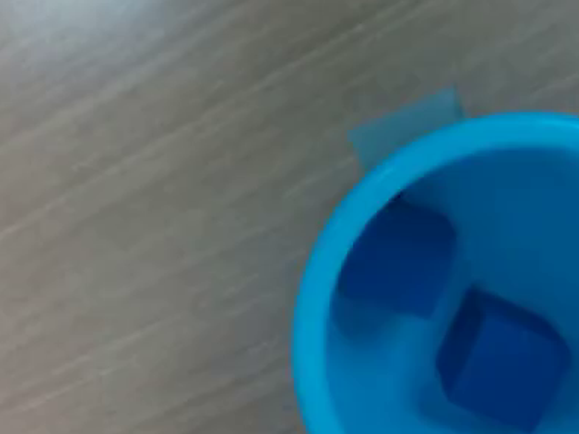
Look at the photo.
How far off is the point at 437,241 from whoever took this picture? Answer: About 248 millimeters.
Under 500 millimeters from the camera, the point at 511,319? Answer: Yep.
Say the depth of the point at 364,303. Answer: About 254 millimeters.
How far apart are the point at 530,276 and the point at 262,42 in real space, point to point? Answer: About 103 millimeters.
How far do you reckon the point at 511,319 is from the point at 364,303? Answer: About 41 millimeters.
